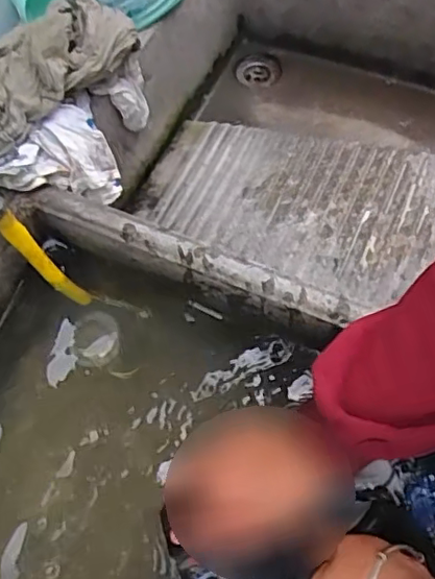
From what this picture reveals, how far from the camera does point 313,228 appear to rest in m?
0.682

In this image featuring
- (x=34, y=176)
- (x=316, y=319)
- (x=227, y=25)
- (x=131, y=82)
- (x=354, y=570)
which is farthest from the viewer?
(x=227, y=25)

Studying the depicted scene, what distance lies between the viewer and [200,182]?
0.768m

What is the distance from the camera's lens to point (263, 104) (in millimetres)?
859

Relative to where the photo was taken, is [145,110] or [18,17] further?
[145,110]

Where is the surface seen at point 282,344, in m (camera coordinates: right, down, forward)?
(0.064, 0.054, 0.597)

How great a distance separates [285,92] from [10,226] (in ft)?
1.534

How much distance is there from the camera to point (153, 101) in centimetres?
76.2

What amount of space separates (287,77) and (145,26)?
0.839 feet

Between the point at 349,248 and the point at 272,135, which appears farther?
the point at 272,135

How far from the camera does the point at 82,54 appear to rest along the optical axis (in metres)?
0.598

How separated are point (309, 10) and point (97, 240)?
0.479 metres

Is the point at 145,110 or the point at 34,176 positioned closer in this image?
the point at 34,176

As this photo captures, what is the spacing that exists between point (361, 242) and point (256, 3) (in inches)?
17.27

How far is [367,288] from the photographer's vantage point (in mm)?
625

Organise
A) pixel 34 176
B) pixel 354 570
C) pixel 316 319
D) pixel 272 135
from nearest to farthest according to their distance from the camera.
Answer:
1. pixel 354 570
2. pixel 316 319
3. pixel 34 176
4. pixel 272 135

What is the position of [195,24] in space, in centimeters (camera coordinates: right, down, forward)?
(-2.7, -33.7, 78.9)

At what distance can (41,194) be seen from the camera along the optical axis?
0.610 m

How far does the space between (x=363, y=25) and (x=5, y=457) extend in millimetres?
688

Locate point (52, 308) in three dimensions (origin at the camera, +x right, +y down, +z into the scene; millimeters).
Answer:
(-176, 20, 657)

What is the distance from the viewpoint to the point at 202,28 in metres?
0.811

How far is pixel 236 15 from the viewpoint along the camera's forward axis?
87.7cm

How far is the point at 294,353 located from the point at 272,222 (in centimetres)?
17.4
